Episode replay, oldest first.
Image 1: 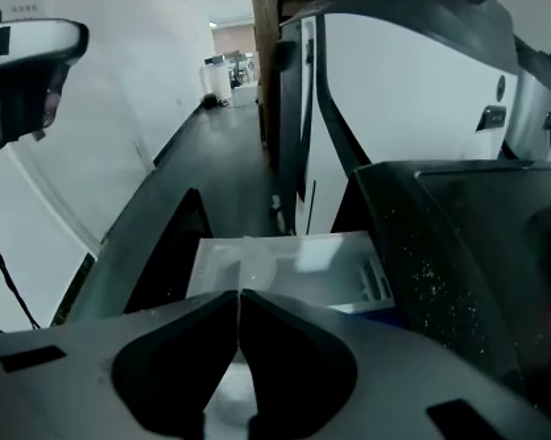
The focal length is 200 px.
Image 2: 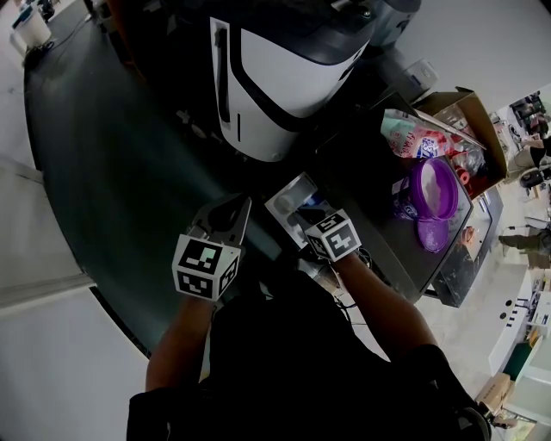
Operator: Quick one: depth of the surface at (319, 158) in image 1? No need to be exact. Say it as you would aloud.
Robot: Fifty-three centimetres
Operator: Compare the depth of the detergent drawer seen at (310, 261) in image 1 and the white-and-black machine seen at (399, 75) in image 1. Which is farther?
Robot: The white-and-black machine
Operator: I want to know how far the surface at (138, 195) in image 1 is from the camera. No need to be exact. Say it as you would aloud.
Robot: One hundred fifty-two centimetres
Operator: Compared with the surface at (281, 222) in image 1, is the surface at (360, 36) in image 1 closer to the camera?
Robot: Yep
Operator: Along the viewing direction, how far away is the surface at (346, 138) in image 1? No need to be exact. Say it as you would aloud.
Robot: Forty-two centimetres
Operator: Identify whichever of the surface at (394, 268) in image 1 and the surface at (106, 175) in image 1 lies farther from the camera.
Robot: The surface at (106, 175) in image 1
